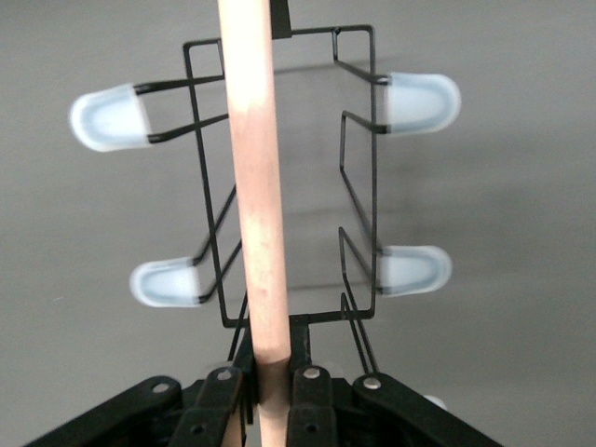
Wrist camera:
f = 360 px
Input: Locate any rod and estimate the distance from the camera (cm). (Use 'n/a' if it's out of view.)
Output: 253,186, 9.4cm
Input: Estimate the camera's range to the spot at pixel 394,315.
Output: 43.5cm
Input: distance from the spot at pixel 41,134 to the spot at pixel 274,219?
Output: 40.6cm
